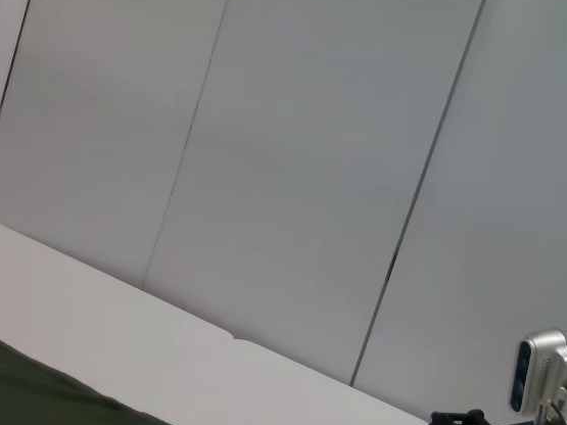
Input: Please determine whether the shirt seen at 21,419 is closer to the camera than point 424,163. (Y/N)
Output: Y
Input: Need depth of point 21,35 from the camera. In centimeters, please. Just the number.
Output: 106.3
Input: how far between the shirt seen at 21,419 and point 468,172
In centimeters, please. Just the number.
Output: 60.3
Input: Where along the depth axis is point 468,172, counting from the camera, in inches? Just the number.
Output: 32.8
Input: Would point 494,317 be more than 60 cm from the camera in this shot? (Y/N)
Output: Y
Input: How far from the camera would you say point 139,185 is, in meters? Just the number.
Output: 1.008
